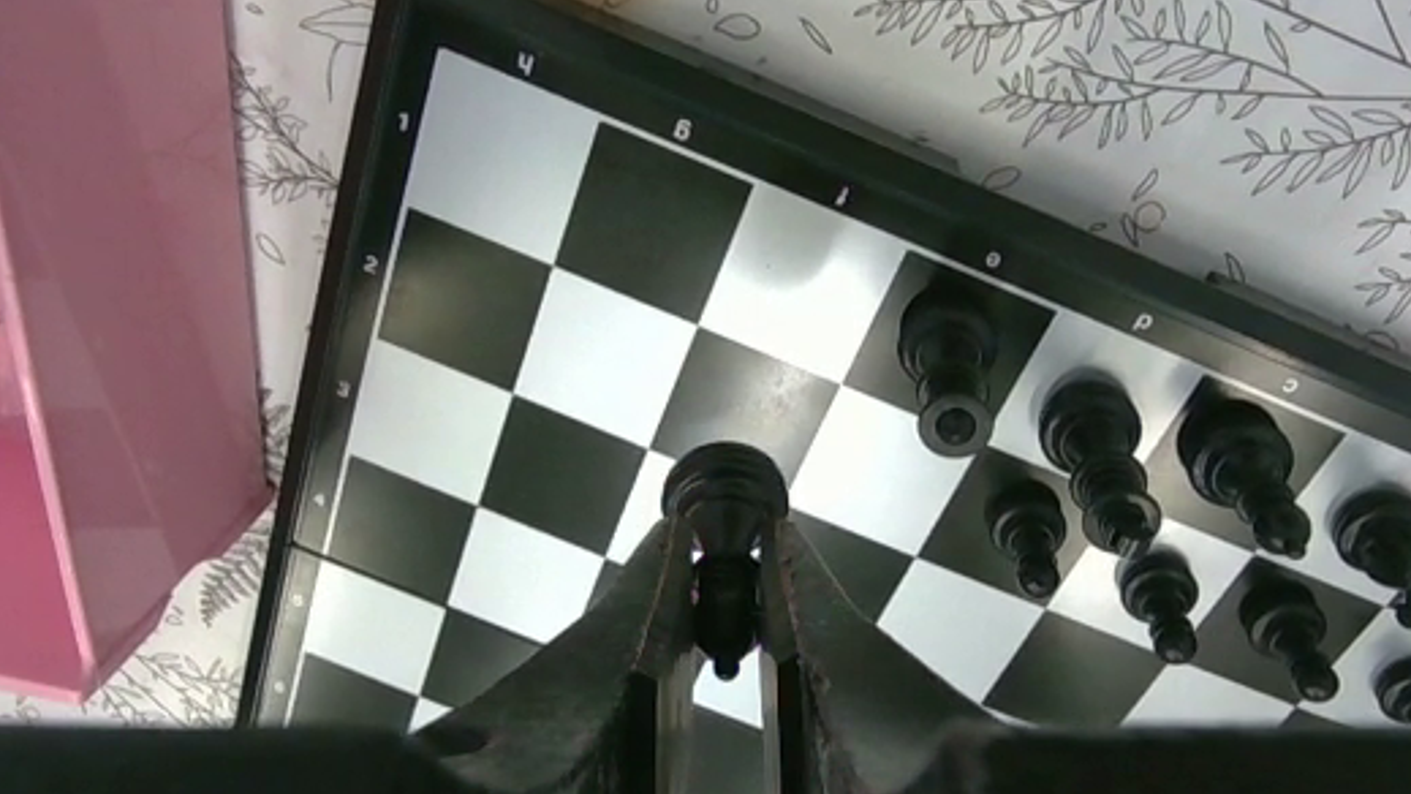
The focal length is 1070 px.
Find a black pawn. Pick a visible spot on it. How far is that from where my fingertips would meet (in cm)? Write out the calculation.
Where the fingertips would meet: pixel (721, 552), depth ~ 14.9 cm
Black pawn: pixel (1281, 618), depth ~ 22.1 cm
Forward = object depth - fingertip depth = 22.1 - 14.9 = 7.2 cm
Right of the fingertips ~ 11.6 cm
Down from the fingertips ~ 2.3 cm
Distance = sqrt(forward**2 + right**2 + down**2) = sqrt(7.2**2 + 11.6**2 + 2.3**2) = 13.8 cm
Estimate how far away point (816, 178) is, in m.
0.199
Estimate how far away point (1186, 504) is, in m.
0.219
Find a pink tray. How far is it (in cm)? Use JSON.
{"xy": [55, 354], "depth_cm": 18.1}
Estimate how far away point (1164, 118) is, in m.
0.202
